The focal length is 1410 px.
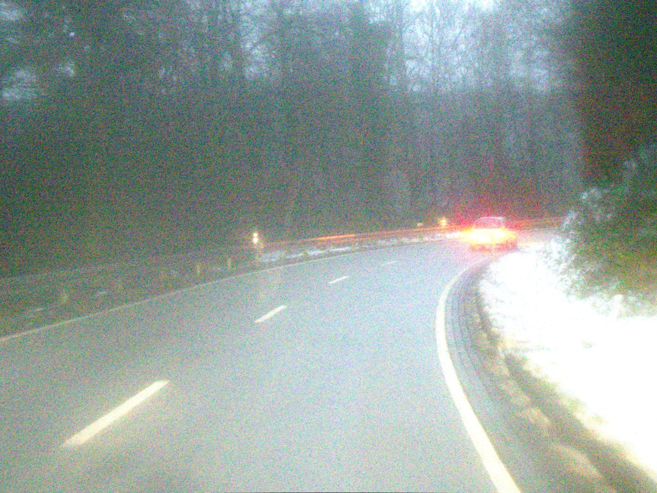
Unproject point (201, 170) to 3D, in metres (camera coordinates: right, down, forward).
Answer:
(-4.56, -2.71, 50.67)

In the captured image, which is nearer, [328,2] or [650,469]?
[650,469]

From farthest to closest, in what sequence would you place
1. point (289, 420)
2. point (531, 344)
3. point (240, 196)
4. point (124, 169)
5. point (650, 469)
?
point (240, 196) → point (124, 169) → point (531, 344) → point (289, 420) → point (650, 469)

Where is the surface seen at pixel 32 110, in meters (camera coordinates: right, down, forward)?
(-6.84, -3.12, 32.45)

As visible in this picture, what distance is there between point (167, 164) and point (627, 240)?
22.6m

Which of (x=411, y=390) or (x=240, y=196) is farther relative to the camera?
(x=240, y=196)

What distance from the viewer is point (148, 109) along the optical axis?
44.7 metres

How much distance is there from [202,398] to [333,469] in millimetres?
3616

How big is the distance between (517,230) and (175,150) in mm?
15941

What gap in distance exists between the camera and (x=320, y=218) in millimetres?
64261

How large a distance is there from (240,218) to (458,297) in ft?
92.4

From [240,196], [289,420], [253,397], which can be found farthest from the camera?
[240,196]

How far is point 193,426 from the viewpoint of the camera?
11.1 metres

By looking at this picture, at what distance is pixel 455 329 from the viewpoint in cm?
2034

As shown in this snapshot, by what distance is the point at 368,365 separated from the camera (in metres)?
15.5

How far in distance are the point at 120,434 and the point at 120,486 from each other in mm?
1964

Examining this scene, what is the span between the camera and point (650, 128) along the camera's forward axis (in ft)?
108

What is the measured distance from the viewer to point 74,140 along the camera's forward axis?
128 feet

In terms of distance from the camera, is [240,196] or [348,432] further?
[240,196]

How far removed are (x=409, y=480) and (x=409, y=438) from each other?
69.8 inches

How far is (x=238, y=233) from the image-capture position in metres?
55.5

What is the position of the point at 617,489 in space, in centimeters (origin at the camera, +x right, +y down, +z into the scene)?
(177, 148, 863)

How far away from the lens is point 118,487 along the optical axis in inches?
339
